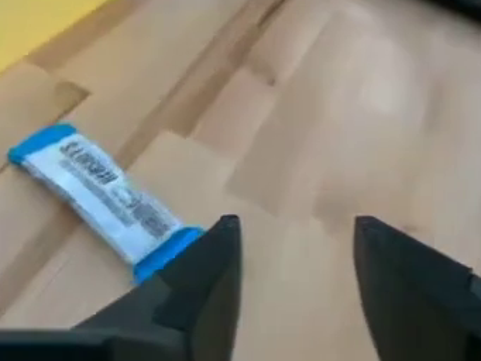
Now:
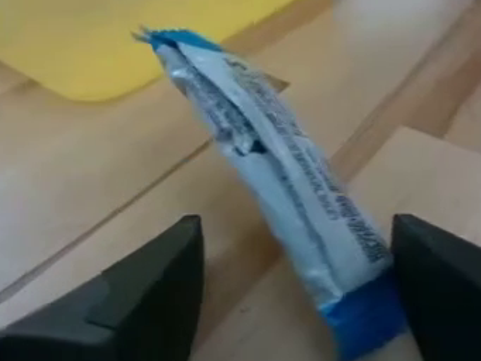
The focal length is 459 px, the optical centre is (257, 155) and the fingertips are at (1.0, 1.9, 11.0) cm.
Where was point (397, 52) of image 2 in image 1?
[169, 65]
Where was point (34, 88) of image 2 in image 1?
out of view
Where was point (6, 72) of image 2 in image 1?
out of view
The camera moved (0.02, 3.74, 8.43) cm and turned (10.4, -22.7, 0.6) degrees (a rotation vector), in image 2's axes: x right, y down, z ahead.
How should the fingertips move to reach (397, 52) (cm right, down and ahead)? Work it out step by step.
Match in image 1: (169, 65)
Lens distortion: small
Corrected for the turn = (169, 65) rotated by (-10.4, 22.7, -0.6) degrees = (353, 150)
Shift in y = 150 - 52 = 98 px
Pixels from centre = 150 - 155 = -5 px
Depth = (focal length × move down - pixels from centre × move ahead) / shift = (459 × 3.74 - (-5) × 8.43) / 98 = (1716.66 - (-42.15)) / 98 = 1758.81 / 98 = 17.9 cm
Right of the camera = (x - centre x) × depth / focal length = (397 - 257) × 17.9 / 459 = 5.5 cm
Down from the camera = (y - centre y) × depth / focal length = (52 - 155) × 17.9 / 459 = -4.0 cm
Offset = (right, down, depth) - fingertips = (5.5, -4.0, 17.9) - (1.0, 1.9, 11.0) = (4.5, -5.9, 6.9) cm
Is that point where the fingertips would close? no
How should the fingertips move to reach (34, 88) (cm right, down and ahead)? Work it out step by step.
Match in image 1: out of view, so can't triangulate
Estimated depth ≈ 16.6 cm
Right of the camera = (x - centre x) × depth / focal length = (34 - 257) × 16.6 / 459 = -8.1 cm
Down from the camera = (y - centre y) × depth / focal length = (88 - 155) × 16.6 / 459 = -2.4 cm
Offset = (right, down, depth) - fingertips = (-8.1, -2.4, 16.6) - (1.0, 1.9, 11.0) = (-9.1, -4.3, 5.6) cm
Is that point where the fingertips would close? no
